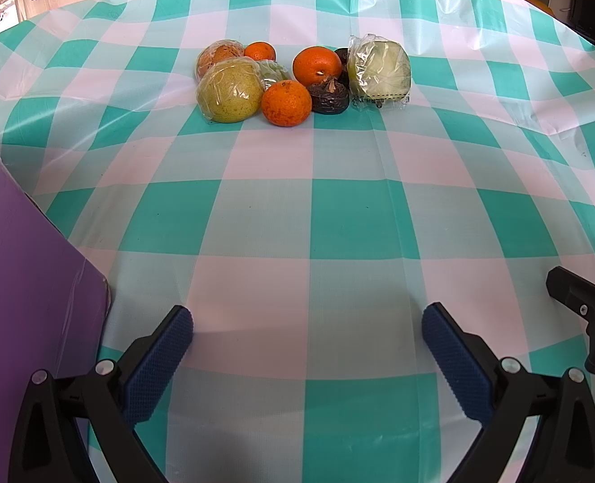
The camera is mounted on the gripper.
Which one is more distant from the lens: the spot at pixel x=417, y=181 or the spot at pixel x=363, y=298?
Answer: The spot at pixel x=417, y=181
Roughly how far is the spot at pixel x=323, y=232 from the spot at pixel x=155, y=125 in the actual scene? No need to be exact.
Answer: 20 centimeters
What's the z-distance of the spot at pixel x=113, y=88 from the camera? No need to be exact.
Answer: 21 centimeters
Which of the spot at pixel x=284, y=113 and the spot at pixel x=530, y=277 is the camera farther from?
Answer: The spot at pixel x=284, y=113
